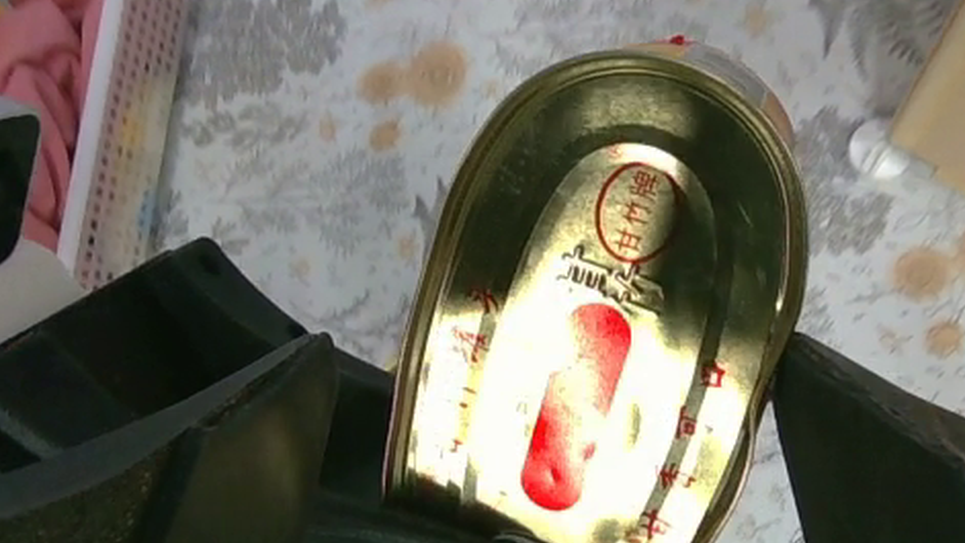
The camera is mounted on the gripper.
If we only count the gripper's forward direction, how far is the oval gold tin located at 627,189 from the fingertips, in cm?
2.1 cm
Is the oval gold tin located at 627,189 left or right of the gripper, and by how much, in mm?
right by 14 mm
